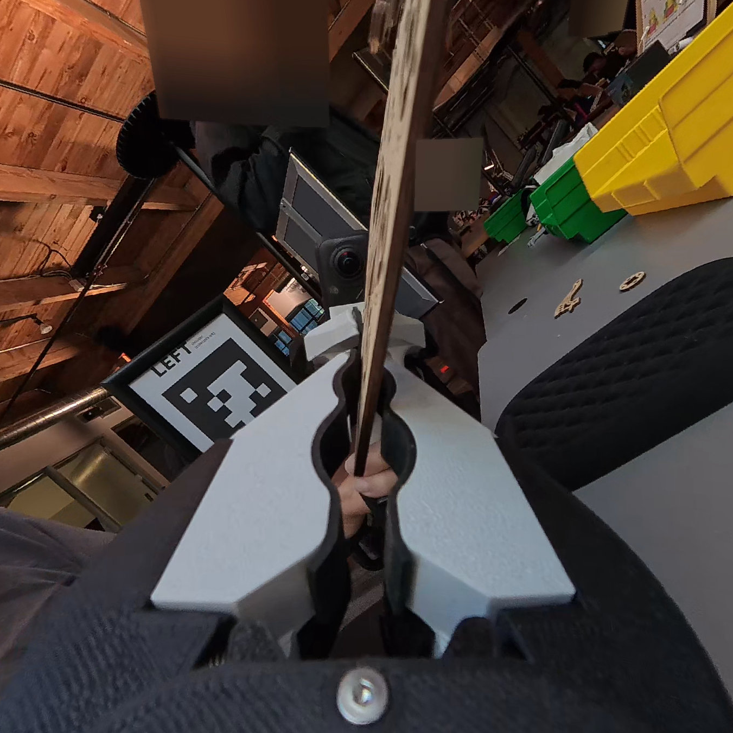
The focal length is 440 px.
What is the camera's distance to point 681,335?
0.227 m

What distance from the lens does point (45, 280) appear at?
4480 mm

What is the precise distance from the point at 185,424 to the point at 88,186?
4.130 metres

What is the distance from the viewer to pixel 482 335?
3.042 feet

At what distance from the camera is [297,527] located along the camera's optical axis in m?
0.074

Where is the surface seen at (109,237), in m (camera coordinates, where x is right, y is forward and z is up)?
(-2.364, 4.134, 1.164)

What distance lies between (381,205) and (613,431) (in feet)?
0.581

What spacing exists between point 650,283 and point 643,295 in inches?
0.51

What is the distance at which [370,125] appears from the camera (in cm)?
513.5

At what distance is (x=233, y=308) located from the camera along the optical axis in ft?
2.556

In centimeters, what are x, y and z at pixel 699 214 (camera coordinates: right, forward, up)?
(29.1, 38.7, 13.0)

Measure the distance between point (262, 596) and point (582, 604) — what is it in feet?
0.154

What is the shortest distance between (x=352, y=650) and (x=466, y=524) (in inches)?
10.65

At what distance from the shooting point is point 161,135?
5.559 ft

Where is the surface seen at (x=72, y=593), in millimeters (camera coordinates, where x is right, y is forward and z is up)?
(-44, 64, -34)

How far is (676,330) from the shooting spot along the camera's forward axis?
0.234 metres

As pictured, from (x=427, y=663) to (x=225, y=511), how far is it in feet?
0.141

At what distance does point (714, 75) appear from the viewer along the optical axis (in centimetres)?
33.5
